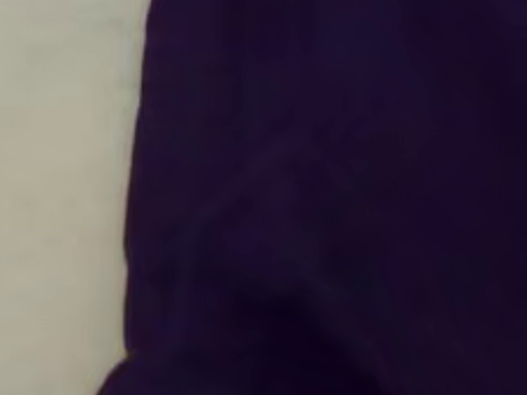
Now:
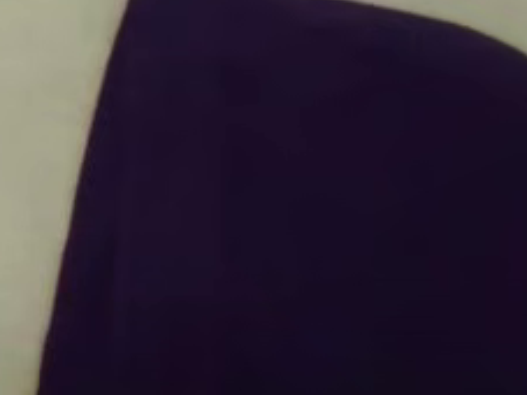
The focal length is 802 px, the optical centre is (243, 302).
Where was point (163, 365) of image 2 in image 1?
[217, 367]
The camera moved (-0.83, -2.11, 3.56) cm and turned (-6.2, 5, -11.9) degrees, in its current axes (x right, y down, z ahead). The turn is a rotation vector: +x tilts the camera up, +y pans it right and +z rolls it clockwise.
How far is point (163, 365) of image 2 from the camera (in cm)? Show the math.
Match in image 1: (217, 367)
Lens distortion: small
Corrected for the turn = (217, 367) rotated by (6.2, -5, 11.9) degrees = (143, 267)
Disparity in y = 267 - 365 = -98 px
Pixels from centre = 267 - 302 = -35 px
Depth = (focal length · move down - pixels from centre · move ahead) / disparity = (802 · (-2.11) - (-35) · 3.56) / (-98) = (-1692.22 - (-124.6)) / (-98) = -1567.62 / (-98) = 16.0 cm
